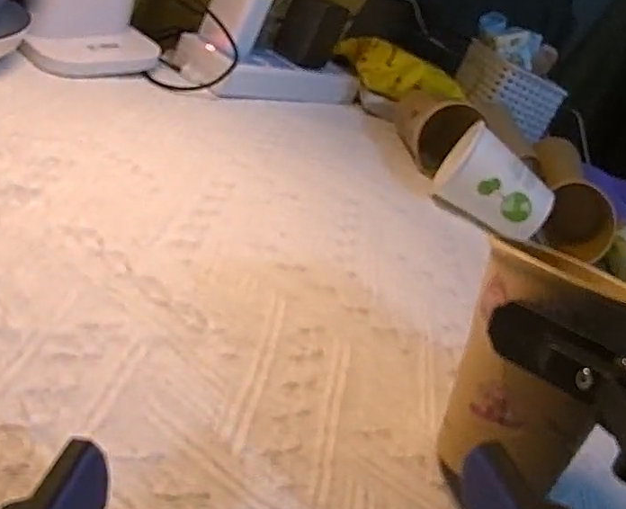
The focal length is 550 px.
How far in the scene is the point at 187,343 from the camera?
0.19 m

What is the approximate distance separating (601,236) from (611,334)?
12.76 inches

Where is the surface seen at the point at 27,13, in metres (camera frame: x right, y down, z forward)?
(-0.193, -0.172, 0.320)

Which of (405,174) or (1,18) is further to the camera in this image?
(405,174)

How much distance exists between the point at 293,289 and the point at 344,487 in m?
0.10

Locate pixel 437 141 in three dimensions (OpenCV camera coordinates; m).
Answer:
(0.108, -0.099, 0.466)

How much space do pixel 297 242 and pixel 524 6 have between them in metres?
0.69

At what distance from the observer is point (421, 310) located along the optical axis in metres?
0.29

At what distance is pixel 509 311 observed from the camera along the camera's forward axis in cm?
16.1

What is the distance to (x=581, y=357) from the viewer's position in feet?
0.46

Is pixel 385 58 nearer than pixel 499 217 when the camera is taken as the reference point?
No

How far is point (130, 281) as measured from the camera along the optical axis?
20.5 cm

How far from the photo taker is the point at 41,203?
21.6 cm

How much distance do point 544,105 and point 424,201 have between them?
0.27m

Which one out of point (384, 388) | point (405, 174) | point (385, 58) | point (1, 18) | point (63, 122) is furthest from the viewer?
point (385, 58)

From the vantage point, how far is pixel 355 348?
0.24 metres

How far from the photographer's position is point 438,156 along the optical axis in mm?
472

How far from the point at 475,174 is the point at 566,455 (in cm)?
25.6

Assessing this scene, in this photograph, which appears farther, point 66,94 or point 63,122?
point 66,94

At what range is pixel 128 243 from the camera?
222 mm

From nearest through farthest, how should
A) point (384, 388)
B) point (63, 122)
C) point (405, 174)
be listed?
point (384, 388) < point (63, 122) < point (405, 174)

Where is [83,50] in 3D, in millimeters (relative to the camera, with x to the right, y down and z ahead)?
(-158, -146, 345)

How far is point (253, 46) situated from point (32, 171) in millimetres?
282
